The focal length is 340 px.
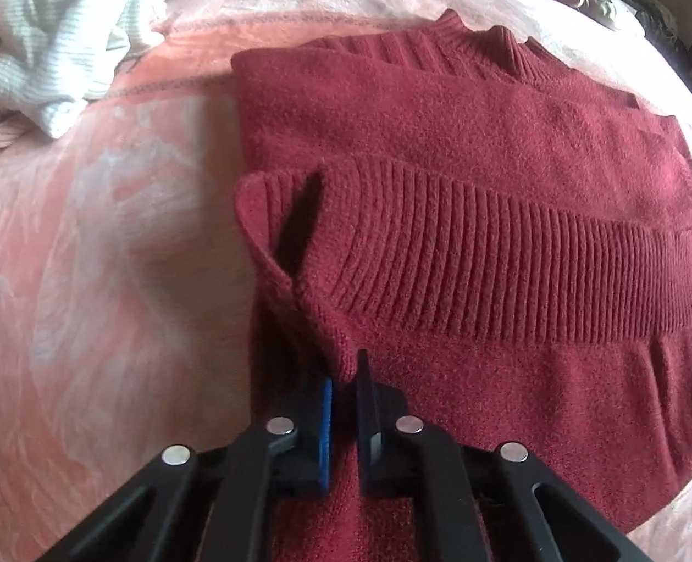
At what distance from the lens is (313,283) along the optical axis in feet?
0.412

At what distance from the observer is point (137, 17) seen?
189 millimetres

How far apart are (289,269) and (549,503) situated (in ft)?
0.379

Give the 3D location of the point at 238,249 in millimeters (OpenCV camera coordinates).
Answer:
(-54, -16, 164)

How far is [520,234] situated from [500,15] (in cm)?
37.3

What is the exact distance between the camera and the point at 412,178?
0.143m

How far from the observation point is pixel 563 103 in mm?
191

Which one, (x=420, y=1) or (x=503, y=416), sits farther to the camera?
(x=420, y=1)

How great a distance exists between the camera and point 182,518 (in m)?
0.050

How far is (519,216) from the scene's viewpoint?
14.3 centimetres

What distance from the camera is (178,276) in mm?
157

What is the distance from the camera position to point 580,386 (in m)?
0.132

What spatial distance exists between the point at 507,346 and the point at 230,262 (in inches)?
5.42

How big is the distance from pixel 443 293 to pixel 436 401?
4.6 centimetres

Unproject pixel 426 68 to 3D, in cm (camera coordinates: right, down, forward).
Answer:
(6.1, -15.8, 21.2)

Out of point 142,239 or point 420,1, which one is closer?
point 142,239

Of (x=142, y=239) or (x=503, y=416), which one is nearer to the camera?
(x=503, y=416)

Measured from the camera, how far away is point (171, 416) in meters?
0.133

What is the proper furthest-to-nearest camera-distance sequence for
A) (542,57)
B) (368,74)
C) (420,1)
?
(420,1), (542,57), (368,74)

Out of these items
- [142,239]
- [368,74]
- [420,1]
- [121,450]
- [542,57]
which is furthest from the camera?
[420,1]

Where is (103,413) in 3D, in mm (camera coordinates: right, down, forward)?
(-122, 68, 129)

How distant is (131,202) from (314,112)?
0.402 ft

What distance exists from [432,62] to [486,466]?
0.261 m
